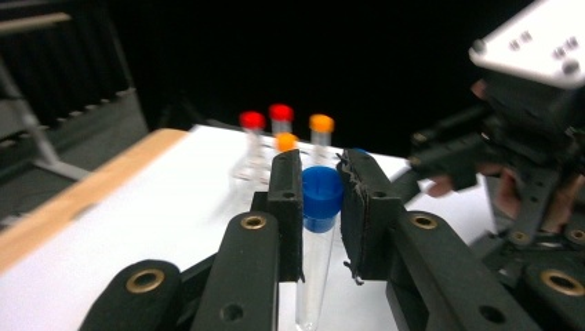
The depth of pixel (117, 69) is 2.27m.
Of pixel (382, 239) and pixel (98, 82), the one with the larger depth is pixel (98, 82).
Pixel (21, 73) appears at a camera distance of 1.72m.
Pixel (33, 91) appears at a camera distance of 1.80m.
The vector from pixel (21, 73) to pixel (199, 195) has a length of 2.02m.
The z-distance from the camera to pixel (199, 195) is 0.42m.
